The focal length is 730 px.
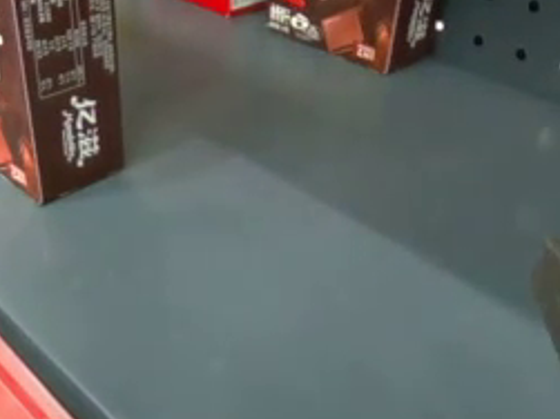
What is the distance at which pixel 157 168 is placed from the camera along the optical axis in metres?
0.35

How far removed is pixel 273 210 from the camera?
0.33 meters

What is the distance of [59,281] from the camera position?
10.95 inches

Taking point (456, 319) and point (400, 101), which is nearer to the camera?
point (456, 319)

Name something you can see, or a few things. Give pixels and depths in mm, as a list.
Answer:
- brown boxes [18,34]: 282 mm

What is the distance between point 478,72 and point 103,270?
0.933 feet

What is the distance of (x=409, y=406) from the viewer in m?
0.24

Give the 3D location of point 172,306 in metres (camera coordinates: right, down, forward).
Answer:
(-0.041, 0.037, 0.272)

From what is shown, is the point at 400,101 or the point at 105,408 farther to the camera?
the point at 400,101

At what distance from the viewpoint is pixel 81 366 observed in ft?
0.80

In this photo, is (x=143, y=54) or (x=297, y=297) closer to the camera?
(x=297, y=297)

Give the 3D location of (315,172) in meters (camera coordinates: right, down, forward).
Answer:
(0.016, -0.017, 0.358)

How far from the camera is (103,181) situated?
0.34m

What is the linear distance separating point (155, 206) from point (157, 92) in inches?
4.38

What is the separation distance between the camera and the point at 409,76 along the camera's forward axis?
454 mm

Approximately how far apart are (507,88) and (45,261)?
0.969ft

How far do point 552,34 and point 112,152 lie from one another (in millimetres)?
277

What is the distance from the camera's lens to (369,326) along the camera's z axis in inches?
10.72
